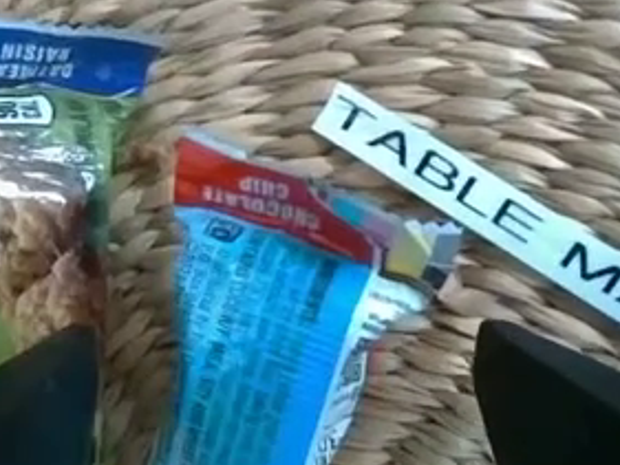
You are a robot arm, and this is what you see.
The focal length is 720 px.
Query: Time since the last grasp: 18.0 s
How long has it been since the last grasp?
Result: It has been 18.0 s since the last grasp.
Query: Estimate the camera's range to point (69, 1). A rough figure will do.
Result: It's about 125 millimeters away.
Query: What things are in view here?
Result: I can see two snack bars in wrappers, a white strip with black lettering, a woven mat and two dark gripper fingers.
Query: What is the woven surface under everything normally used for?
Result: Covering and protecting a table
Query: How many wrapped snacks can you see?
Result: There are two wrapped snacks.
